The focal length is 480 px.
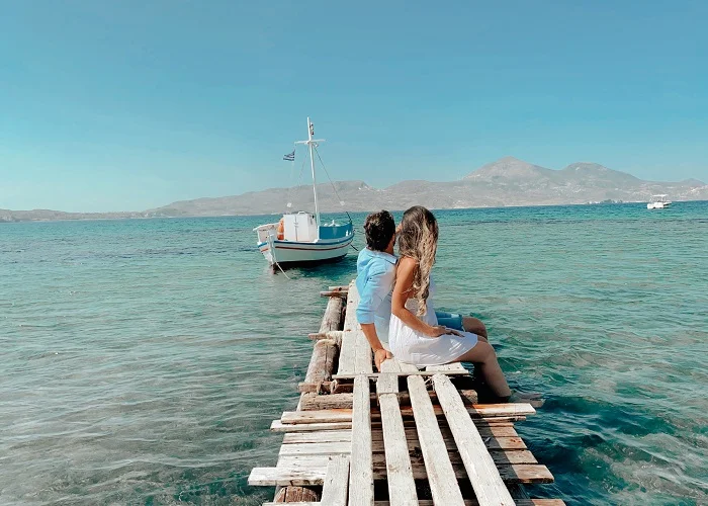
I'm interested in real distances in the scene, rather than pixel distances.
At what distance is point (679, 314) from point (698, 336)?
7.46 ft

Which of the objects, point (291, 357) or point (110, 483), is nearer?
point (110, 483)

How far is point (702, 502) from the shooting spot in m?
4.97

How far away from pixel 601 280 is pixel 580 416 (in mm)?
13413

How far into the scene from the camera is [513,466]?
4145 mm

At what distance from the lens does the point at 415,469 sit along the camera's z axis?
4.04 m

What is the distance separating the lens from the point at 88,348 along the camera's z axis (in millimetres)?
11578

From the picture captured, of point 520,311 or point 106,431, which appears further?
point 520,311

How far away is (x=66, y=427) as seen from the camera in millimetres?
7195

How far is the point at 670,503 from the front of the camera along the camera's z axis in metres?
4.97

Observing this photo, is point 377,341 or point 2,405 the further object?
point 2,405

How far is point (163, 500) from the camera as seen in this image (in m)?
5.26

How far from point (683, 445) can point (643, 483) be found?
1218 millimetres

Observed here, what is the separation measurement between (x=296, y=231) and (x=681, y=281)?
64.2ft

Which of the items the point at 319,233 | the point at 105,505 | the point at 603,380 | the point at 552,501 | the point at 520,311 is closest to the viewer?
the point at 552,501

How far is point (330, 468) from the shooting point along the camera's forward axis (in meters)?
3.87

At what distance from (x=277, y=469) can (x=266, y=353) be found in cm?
652

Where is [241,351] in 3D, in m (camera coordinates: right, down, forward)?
(-2.55, 2.23, 10.84)

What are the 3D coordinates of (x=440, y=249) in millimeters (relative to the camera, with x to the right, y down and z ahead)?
(6993, -286, 38750)

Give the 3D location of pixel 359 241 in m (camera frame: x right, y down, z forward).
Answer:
(0.63, -1.31, 54.09)

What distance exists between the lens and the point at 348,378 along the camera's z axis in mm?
5914

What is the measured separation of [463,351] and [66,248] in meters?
60.9

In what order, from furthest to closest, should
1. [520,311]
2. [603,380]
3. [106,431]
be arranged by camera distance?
[520,311] > [603,380] > [106,431]
